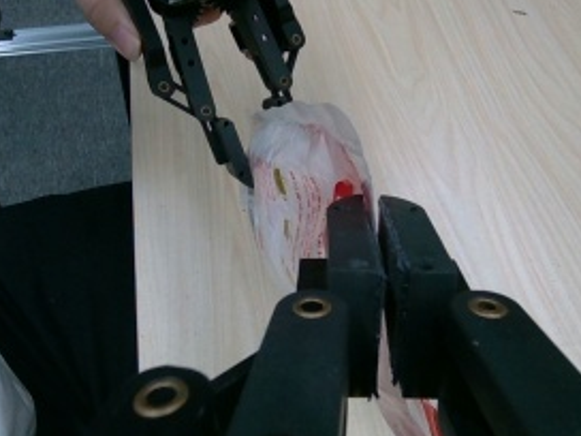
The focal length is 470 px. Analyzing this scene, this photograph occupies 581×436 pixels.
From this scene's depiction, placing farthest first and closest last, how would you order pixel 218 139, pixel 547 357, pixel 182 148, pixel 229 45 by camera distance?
pixel 229 45 > pixel 182 148 > pixel 218 139 > pixel 547 357

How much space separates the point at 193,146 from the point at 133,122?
0.06 metres

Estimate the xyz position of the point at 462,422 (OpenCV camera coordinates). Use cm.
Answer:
(2.5, 3.0, 6.7)

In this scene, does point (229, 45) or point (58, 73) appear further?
point (58, 73)

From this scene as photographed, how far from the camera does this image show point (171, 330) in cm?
30.4

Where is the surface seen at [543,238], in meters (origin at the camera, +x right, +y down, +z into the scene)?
(0.187, 0.015, 0.327)

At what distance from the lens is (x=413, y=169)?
35.7 cm

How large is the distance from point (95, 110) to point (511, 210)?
3.534 ft

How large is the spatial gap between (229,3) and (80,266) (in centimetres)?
26.7

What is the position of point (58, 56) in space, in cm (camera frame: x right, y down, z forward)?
(-60.0, -42.2, 124.8)

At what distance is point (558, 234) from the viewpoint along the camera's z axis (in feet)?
1.07

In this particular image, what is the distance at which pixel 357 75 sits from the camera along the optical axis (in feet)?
1.33

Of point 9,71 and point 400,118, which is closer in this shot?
point 400,118

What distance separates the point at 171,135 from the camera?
37.6 cm

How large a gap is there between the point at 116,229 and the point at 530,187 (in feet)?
1.14

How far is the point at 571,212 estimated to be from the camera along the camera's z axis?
336mm

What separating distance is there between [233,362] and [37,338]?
17.6 centimetres

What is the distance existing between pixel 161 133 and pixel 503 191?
0.27m

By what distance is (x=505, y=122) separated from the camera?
14.85 inches

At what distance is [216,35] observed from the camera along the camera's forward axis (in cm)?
42.9

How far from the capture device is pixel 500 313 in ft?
0.22

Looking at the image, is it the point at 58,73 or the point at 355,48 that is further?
the point at 58,73

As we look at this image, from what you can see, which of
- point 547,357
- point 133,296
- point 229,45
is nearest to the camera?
point 547,357
